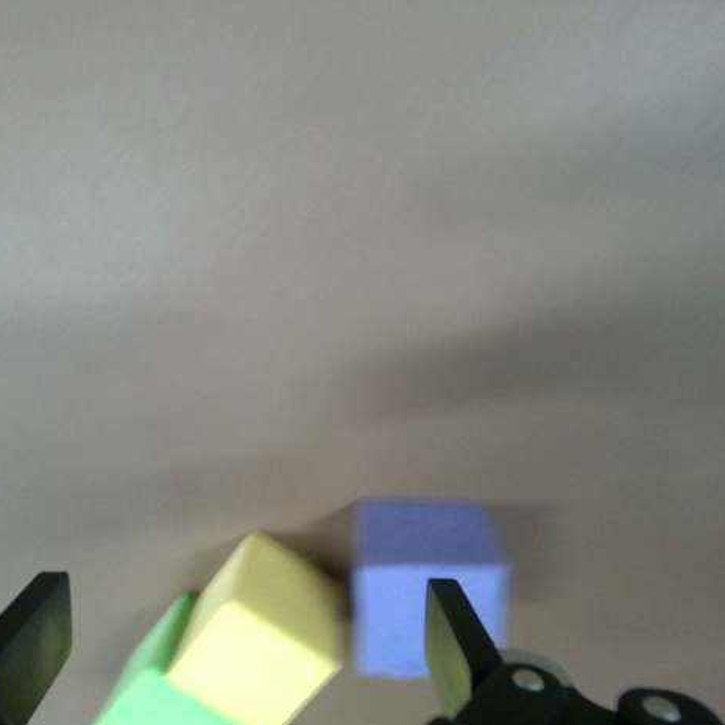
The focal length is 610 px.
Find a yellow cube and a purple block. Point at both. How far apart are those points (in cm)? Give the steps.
Yellow cube: at (262, 646), depth ≈ 27.2 cm
Purple block: at (412, 541), depth ≈ 27.4 cm
Gap across the image ≈ 8.2 cm
Depth gap = 27.4 - 27.2 = 0.2 cm
Total distance = √(gap across the image² + depth gap²) = √(8.2² + 0.2²) = 8.2 cm
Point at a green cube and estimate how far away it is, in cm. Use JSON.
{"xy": [145, 716], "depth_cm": 30.2}
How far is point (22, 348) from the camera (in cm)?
31.5
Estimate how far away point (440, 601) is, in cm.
13.7
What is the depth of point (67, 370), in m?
0.32
